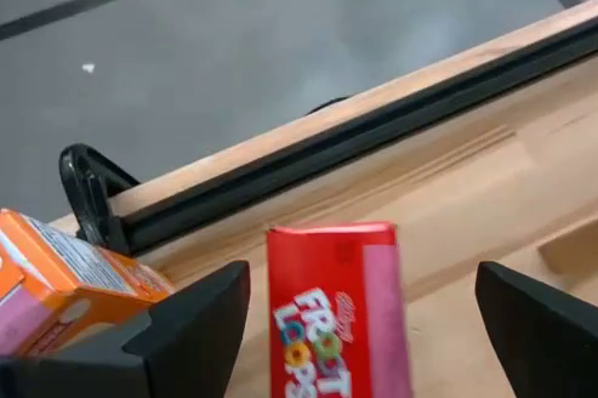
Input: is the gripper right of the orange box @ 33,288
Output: yes
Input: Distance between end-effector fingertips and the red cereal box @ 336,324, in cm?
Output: about 1.6 cm
